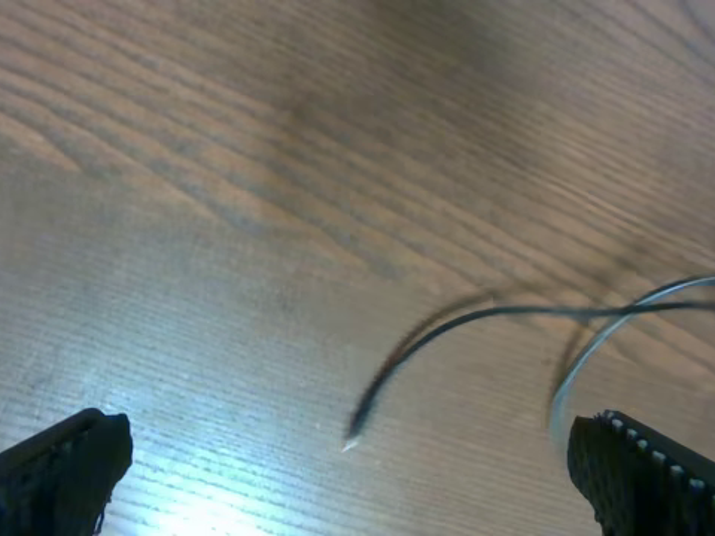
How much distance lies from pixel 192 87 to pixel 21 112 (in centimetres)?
8.4

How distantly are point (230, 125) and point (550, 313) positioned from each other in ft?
0.720

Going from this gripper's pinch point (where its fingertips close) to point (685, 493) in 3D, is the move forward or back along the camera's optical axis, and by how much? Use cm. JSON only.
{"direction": "back", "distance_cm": 2.7}

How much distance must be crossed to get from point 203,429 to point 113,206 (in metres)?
0.128

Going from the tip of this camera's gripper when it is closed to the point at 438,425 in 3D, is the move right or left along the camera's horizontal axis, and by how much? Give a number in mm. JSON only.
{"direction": "right", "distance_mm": 50}

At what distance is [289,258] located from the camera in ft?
0.878

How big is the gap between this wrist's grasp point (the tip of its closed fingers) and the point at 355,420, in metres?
0.191

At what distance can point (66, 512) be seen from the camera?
0.259 feet

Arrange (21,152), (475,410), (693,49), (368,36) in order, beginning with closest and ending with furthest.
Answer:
(21,152), (368,36), (475,410), (693,49)

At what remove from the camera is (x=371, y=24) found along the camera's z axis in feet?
0.893

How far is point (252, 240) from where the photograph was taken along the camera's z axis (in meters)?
0.263

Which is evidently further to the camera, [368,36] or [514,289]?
[514,289]

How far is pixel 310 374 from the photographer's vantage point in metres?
0.272

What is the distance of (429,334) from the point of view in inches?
11.25

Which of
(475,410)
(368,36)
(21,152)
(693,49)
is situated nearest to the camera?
(21,152)

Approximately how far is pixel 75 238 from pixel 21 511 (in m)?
0.209

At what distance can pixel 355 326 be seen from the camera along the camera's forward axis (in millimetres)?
277

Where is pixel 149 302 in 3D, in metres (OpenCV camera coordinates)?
(-0.110, 0.019, 0.254)

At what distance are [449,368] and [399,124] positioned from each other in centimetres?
14.6

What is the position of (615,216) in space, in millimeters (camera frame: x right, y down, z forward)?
(165, -33, 308)

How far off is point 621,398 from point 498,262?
0.126 m

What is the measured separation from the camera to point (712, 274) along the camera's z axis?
32.5cm

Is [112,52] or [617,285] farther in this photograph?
[617,285]

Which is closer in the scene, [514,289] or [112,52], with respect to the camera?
[112,52]

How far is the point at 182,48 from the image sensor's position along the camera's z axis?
252 millimetres

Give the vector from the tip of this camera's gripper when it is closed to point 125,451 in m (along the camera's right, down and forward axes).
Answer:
(-0.046, 0.004, 0.003)

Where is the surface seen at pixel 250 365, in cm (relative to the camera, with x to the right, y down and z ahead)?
(-5.9, 5.4, 26.6)
